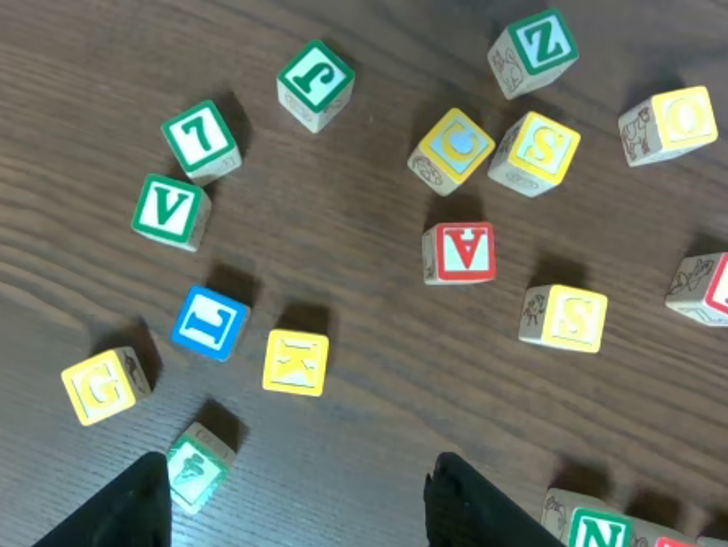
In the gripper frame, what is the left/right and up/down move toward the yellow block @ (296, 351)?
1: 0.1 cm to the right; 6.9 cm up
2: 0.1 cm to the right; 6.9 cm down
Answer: 2
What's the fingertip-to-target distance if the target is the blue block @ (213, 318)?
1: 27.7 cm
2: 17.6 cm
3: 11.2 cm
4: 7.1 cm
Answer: 2
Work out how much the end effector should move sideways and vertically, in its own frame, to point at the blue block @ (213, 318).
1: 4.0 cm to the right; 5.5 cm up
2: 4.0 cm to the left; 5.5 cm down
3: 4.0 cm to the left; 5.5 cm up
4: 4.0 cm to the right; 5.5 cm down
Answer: 2
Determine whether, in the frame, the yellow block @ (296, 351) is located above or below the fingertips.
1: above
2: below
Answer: 1
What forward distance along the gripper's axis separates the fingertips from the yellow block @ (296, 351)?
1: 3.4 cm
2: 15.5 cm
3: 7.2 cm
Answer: 2
